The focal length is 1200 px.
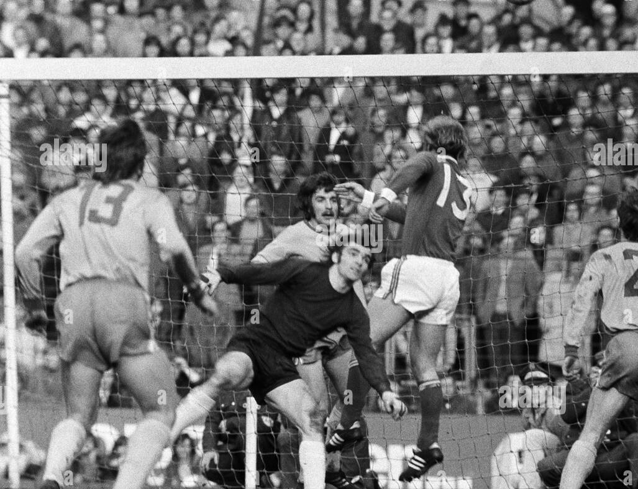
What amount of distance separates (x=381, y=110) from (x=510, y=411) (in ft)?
9.28

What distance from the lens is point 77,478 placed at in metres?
8.76

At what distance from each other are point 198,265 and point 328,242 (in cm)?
139

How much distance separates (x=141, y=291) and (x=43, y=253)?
1.86 feet

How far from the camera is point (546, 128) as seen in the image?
10.2m

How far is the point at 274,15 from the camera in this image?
11178mm

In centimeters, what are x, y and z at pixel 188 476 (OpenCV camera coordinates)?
(-96, 171, 887)

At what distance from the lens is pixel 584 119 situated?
1011cm

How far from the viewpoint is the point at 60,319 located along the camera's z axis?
20.8ft

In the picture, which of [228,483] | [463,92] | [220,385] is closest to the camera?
[220,385]

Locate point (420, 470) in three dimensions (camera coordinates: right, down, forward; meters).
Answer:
(0.64, 1.42, 7.52)

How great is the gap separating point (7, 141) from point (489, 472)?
168 inches

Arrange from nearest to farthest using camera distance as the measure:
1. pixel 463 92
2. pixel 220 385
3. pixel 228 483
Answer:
pixel 220 385, pixel 228 483, pixel 463 92

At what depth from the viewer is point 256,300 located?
9.49m

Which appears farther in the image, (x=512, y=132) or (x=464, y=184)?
(x=512, y=132)

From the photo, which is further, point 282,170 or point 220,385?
point 282,170

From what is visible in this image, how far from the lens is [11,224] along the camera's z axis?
883 centimetres

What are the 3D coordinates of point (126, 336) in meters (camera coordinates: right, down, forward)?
(-1.00, 0.48, 6.27)

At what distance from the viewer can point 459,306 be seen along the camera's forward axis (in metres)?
9.27

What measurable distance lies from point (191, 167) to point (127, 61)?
158 centimetres

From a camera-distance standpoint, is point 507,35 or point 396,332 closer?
point 396,332

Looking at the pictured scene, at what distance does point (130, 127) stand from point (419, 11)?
5.09m

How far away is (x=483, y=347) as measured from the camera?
9185mm
